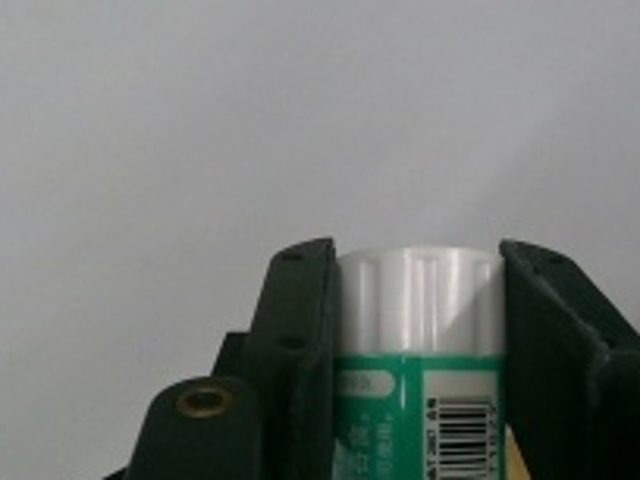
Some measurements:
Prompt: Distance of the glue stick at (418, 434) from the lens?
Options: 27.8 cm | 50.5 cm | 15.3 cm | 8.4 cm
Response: 8.4 cm

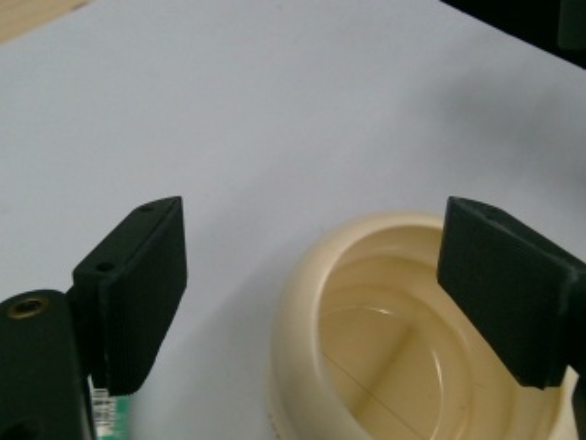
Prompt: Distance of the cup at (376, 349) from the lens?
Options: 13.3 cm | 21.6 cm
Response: 21.6 cm

